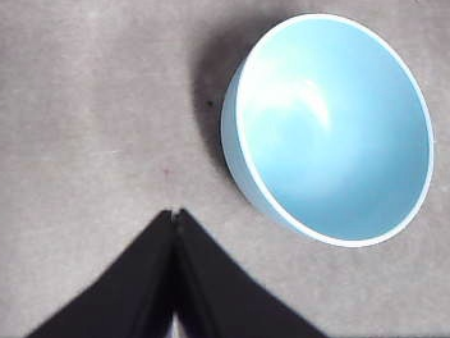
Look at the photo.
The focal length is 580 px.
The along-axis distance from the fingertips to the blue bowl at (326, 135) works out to twenty-one centimetres.
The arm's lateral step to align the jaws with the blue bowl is nine centimetres right.
